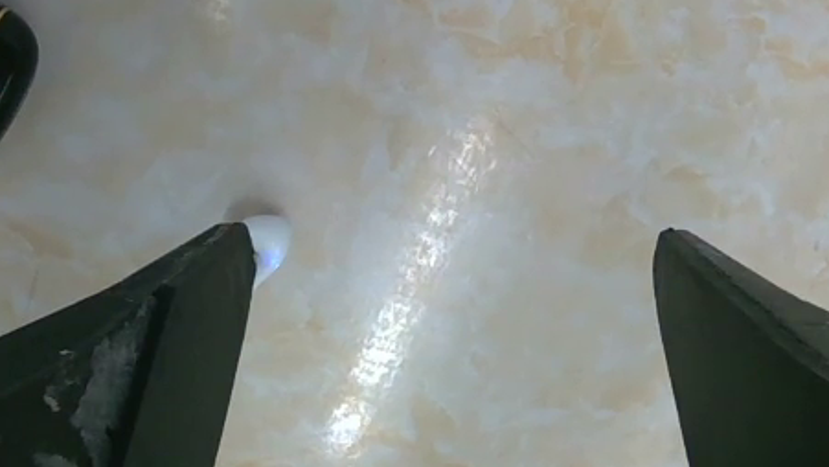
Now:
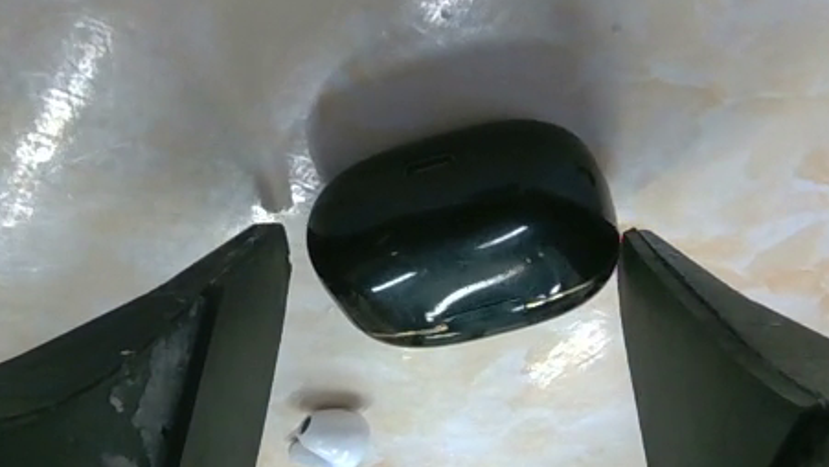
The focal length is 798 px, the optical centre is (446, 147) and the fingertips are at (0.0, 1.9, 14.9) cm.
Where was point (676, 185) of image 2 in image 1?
out of view
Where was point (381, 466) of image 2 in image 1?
[313, 325]
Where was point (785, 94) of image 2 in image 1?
out of view
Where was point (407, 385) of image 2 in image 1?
[312, 193]
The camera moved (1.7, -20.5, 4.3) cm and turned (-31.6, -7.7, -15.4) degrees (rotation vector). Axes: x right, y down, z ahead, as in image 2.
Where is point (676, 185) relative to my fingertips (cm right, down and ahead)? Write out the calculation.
Same point in image 1: out of view, so can't triangulate
Depth by eye ≈ 16.0 cm
Right of the camera = (x − centre x) × depth / focal length = (676 − 446) × 16.0 / 798 = 4.6 cm
Down from the camera = (y − centre y) × depth / focal length = (185 − 147) × 16.0 / 798 = 0.8 cm
From the fingertips = (right, down, depth) − fingertips = (4.6, 0.8, 16.0) − (0.0, 1.9, 14.9) = (4.6, -1.1, 1.1) cm
If I closed now, would that point be between the fingertips? no
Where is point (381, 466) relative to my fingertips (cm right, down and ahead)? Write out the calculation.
Same point in image 1: (313, 325)
Lens distortion: small
Without the rotation = (313, 325) rotated by (31.6, 7.7, 15.4) degrees = (438, -152)
Parallax in y = -152 − 466 = -618 px
Pixels from centre = -152 − 147 = -299 px
Depth = (focal length × move down − pixels from centre × move ahead) / parallax = (798 × (-20.5) − (-299) × 4.3) / (-618) = (-16359 − (-1285.7)) / (-618) = -15073.3 / (-618) = 24.4 cm
Right of the camera = (x − centre x) × depth / focal length = (381 − 446) × 24.4 / 798 = -2.0 cm
Down from the camera = (y − centre y) × depth / focal length = (466 − 147) × 24.4 / 798 = 9.8 cm
From the fingertips = (right, down, depth) − fingertips = (-2.0, 9.8, 24.4) − (0.0, 1.9, 14.9) = (-2.0, 7.9, 9.5) cm
If I closed now, would that point be between the fingertips? no
